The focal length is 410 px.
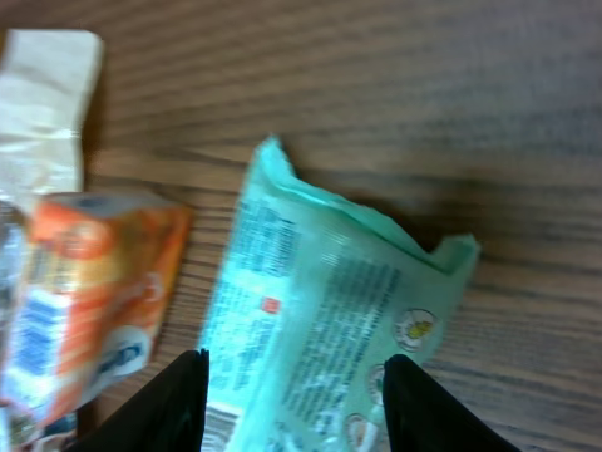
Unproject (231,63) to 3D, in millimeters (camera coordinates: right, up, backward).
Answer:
(-26, 61, -151)

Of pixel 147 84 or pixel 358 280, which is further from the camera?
pixel 147 84

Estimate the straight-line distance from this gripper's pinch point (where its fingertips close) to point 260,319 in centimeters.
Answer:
4.0

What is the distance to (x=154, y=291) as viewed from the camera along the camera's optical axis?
15.8 cm

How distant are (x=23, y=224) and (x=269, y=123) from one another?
0.371ft

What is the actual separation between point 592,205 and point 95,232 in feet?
0.474

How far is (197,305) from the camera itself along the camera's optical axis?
16.7cm

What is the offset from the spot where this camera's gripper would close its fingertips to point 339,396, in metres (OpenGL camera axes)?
(0.012, -0.017, -0.029)

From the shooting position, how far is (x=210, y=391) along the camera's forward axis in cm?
14.3

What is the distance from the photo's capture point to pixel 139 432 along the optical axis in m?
0.059

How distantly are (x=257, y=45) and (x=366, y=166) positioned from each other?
6.0cm

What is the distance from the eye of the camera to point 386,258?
0.111 meters

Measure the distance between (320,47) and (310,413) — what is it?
0.122 meters

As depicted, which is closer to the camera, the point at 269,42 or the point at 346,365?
the point at 346,365

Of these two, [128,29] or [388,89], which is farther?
[128,29]

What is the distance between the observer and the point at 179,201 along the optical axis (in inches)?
6.47

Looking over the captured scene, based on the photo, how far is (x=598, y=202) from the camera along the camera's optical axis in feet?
0.382

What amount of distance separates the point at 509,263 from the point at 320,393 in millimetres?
71

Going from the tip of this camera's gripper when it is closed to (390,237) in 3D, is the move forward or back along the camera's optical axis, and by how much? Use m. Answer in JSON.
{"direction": "forward", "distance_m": 0.018}

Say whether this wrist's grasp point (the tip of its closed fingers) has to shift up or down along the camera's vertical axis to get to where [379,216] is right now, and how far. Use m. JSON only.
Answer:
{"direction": "up", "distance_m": 0.037}

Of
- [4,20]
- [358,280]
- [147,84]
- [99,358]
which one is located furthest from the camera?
[4,20]

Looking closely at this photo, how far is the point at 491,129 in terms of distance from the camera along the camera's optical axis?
0.124 m

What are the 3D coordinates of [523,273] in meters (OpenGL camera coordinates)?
(0.068, -0.014, -0.125)

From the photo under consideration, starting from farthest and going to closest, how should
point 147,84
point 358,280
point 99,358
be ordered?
point 147,84 → point 99,358 → point 358,280

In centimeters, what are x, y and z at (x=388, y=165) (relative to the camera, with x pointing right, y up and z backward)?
(2.9, 2.0, -13.6)

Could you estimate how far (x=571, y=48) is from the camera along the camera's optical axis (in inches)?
4.54

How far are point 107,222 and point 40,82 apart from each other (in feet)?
0.288
